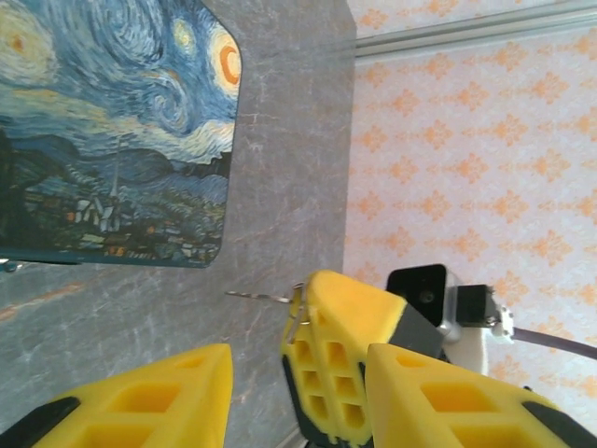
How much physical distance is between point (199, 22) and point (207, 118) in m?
0.044

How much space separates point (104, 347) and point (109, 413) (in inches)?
7.25

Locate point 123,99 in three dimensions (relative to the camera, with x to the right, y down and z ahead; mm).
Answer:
(-64, -47, 137)

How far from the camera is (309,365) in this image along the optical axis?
0.148 m

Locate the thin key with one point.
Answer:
[266,297]

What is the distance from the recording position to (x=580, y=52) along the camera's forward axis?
634mm

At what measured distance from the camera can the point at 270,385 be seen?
0.423 metres

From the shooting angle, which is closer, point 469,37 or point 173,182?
point 173,182

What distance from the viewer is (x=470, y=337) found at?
0.201 m

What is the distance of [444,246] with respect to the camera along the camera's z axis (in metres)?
0.677

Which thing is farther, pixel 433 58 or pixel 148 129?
pixel 433 58

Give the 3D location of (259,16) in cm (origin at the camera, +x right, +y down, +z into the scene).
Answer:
(-3.6, -21.7, 37.9)

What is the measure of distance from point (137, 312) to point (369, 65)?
726mm

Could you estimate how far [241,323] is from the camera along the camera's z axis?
1.186ft

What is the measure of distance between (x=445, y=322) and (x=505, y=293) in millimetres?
519

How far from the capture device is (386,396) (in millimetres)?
75

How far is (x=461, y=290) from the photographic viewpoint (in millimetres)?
210

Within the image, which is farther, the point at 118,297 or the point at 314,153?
the point at 314,153
